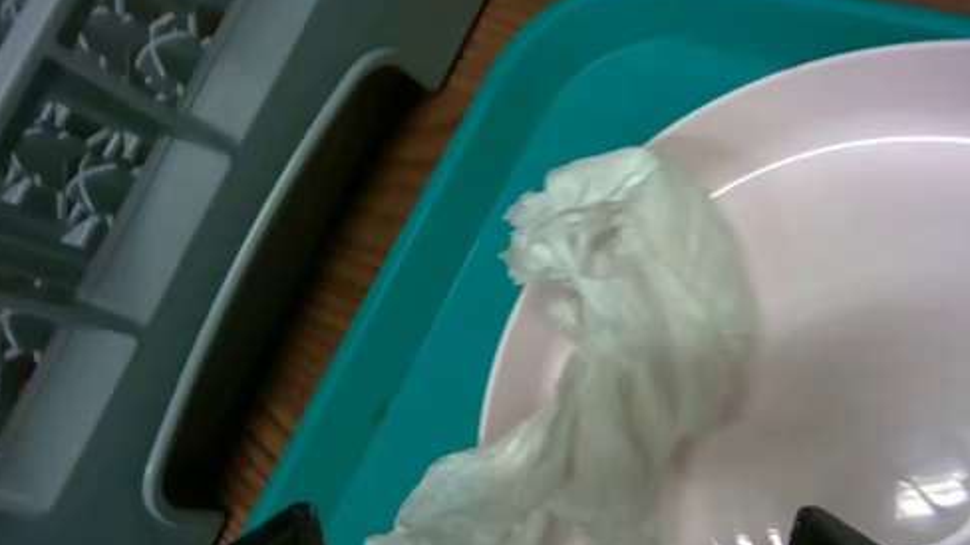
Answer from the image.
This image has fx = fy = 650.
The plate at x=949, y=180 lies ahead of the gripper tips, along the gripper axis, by 0.075 metres.
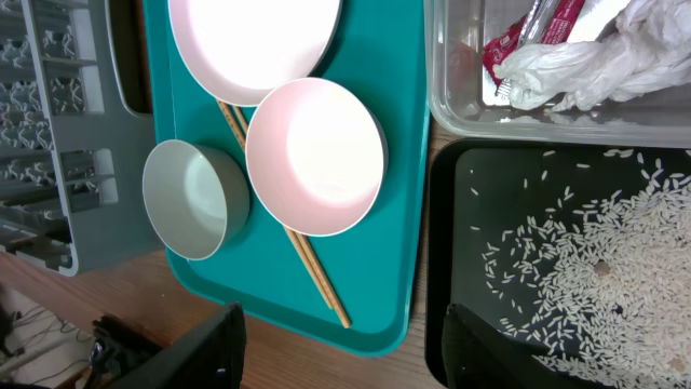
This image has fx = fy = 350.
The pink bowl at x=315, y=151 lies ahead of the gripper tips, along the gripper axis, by 0.220 metres.
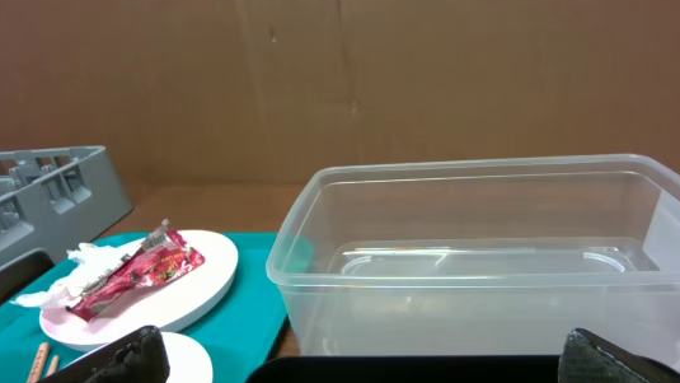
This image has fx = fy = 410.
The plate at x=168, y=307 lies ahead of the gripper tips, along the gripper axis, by 0.249 metres.
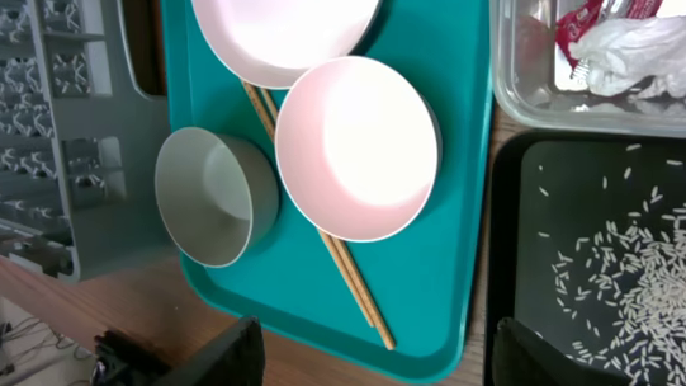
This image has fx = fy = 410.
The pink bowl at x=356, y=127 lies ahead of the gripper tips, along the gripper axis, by 0.221 metres.
